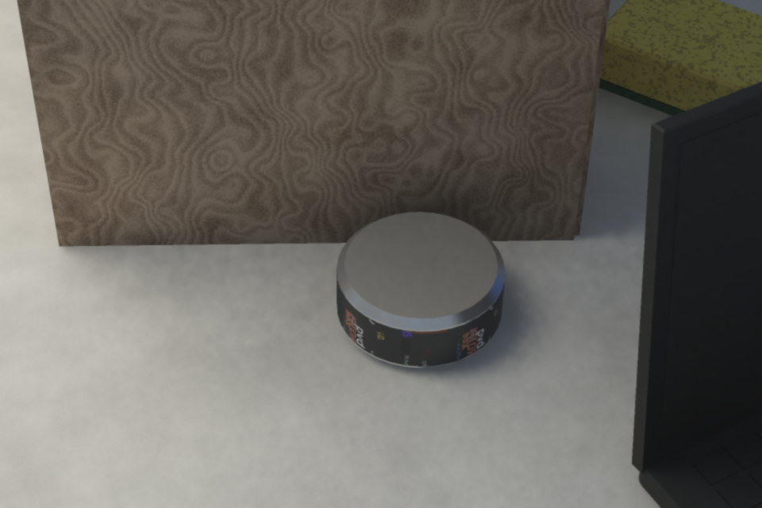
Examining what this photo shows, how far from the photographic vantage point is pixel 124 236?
0.873 m

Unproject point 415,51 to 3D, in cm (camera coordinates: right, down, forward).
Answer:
(1.7, -9.9, 79.4)

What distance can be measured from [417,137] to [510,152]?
0.049 meters

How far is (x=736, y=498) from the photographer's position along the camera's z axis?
2.436ft

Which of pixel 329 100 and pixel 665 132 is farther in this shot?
pixel 329 100

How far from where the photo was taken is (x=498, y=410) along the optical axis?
31.34 inches

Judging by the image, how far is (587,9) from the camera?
780 millimetres

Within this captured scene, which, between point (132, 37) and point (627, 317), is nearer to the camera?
point (132, 37)

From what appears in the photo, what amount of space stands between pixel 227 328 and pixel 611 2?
36.8 cm

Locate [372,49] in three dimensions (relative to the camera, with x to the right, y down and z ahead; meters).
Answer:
(-0.004, -0.099, 0.792)

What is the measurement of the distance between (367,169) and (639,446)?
206mm

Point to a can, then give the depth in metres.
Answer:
[420,289], 0.806 metres

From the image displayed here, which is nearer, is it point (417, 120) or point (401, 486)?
point (401, 486)

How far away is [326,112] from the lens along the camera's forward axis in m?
0.818

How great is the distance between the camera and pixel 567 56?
0.799 m

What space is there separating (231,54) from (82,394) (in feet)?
0.596

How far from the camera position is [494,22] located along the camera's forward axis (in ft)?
2.570

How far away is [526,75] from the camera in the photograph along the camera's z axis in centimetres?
80.6
